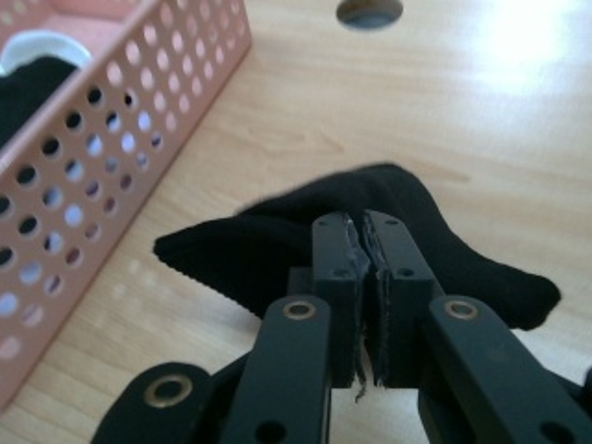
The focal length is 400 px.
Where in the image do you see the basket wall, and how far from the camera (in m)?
(67, 167), 0.185 m

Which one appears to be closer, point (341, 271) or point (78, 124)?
point (341, 271)

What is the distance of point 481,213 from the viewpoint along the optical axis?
199 mm

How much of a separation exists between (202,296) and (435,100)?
176 mm

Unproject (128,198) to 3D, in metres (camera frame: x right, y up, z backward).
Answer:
(-0.090, 0.013, -0.221)

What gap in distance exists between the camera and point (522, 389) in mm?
50

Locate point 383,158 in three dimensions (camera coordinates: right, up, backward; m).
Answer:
(0.050, 0.036, -0.226)

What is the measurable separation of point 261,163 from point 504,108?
14.7 centimetres

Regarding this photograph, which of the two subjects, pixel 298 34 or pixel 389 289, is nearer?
pixel 389 289

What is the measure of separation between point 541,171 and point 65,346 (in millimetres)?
257

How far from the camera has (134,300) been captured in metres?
0.207

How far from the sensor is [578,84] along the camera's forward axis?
0.753ft

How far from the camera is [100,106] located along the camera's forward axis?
18.5 cm

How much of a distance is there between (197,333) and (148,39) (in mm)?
153

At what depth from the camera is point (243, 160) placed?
241mm

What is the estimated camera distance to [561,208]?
193 millimetres

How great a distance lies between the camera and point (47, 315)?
194mm

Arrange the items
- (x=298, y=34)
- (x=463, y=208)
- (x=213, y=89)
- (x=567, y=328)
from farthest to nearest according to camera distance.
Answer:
(x=298, y=34) → (x=213, y=89) → (x=463, y=208) → (x=567, y=328)
